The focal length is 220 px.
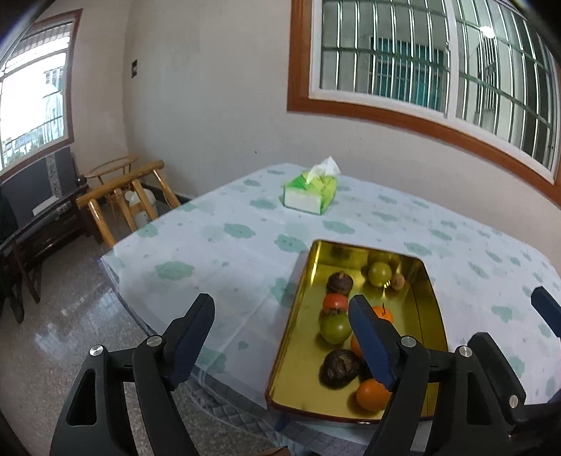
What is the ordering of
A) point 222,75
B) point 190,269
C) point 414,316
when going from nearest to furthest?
point 414,316
point 190,269
point 222,75

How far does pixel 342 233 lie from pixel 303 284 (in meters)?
0.19

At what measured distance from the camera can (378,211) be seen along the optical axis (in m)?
0.52

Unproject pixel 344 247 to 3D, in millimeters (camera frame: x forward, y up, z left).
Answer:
(308, -27, -93)

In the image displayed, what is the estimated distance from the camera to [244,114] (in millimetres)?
1094

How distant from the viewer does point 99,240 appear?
1405 mm

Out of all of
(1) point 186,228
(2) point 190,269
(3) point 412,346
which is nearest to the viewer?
(3) point 412,346

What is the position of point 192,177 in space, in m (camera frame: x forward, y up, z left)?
(1.553, 0.390, 0.668)

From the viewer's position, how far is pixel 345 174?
94.9cm

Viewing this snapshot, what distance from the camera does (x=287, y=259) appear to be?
350 mm

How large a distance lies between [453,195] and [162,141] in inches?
81.53

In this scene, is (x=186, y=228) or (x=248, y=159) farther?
(x=248, y=159)

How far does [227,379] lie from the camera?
17.9cm

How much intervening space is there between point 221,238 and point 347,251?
8.88 inches

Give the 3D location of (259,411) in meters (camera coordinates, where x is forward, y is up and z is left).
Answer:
(0.158, -0.178, 0.021)

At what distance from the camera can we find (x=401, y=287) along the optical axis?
0.923ft

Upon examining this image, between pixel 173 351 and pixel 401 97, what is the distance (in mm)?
1201

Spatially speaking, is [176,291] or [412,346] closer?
[412,346]

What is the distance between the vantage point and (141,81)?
143.8 cm

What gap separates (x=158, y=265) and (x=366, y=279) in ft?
1.09

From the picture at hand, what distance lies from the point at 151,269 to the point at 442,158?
1.01m

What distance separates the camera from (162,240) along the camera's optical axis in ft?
1.24

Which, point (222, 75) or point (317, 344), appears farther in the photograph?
point (222, 75)
